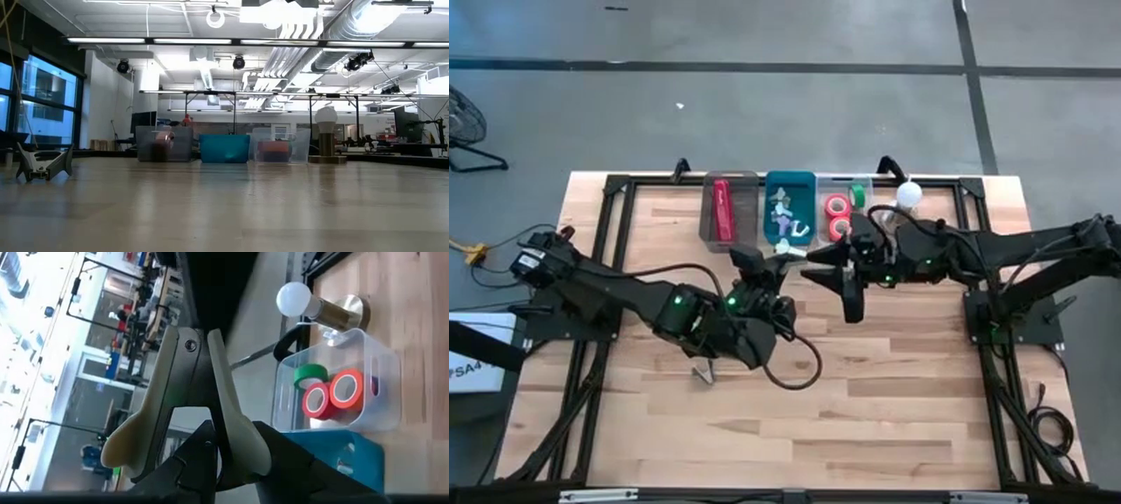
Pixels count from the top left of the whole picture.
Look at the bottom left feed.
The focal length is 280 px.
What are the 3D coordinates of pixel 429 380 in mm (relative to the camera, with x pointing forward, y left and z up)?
(379, -269, -4)

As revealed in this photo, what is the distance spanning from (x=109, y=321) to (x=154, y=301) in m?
0.939

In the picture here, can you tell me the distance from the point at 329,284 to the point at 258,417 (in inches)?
72.85

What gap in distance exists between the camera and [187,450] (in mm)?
77

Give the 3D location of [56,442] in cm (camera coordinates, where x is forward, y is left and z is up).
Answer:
(361.0, 223.0, -85.9)

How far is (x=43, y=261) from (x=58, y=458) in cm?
266.9

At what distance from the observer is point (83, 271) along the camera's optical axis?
13.040 ft

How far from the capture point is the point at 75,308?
12.850 ft

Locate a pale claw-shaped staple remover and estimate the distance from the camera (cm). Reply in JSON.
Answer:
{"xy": [185, 396], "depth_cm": 9.8}

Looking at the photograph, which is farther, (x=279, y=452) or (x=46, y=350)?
(x=46, y=350)

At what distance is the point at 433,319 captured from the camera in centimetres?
39.8

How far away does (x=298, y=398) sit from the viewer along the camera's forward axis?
1.859 ft

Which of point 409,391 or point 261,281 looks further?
point 261,281

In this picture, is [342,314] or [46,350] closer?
[342,314]

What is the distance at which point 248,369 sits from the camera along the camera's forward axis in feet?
9.104

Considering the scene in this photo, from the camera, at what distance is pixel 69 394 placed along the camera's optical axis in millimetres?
3851

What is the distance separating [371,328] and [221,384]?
18.59 inches

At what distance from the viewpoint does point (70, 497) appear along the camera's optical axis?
0.034 metres
